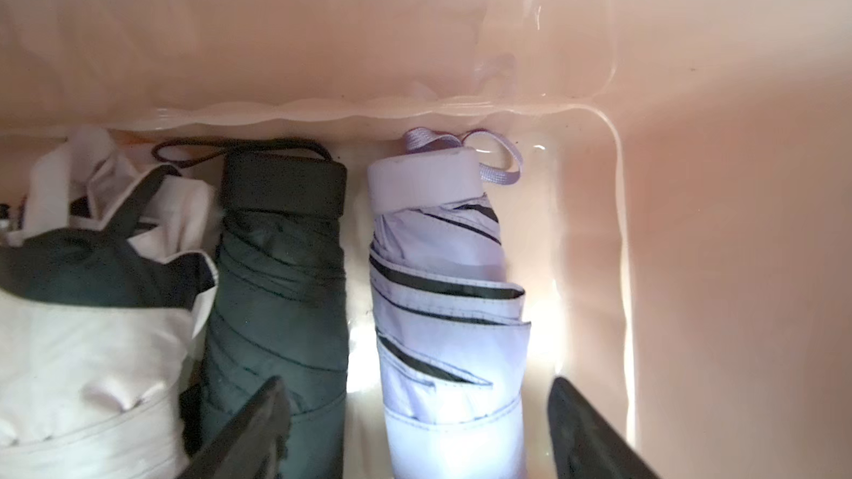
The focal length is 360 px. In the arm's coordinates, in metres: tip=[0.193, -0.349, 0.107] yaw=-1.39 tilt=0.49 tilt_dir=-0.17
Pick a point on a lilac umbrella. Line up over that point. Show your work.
Lilac umbrella: at (441, 296)
Going straight down, the gripper lands at: (389, 315)
Gap right in the picture ≈ 0.021 m
Gap up in the picture ≈ 0.008 m
Picture right, in the arm's axes = (cos(yaw), sin(yaw)) = (cos(-1.39), sin(-1.39)) = (0.180, -0.984)
Picture up, in the arm's axes = (-sin(yaw), cos(yaw)) = (0.984, 0.180)
Move = gap right * picture right + gap up * picture up = 0.021 * (0.180, -0.984) + 0.008 * (0.984, 0.180) = (0.012, -0.019) m
New position = tip + move = (0.193, -0.349) + (0.012, -0.019) = (0.205, -0.368) m
Length of the move = sqrt(0.012^2 + (-0.019)^2) = 0.022 m
Already lined up (within 0.02 m)? 0.022 >= 0.02, so no
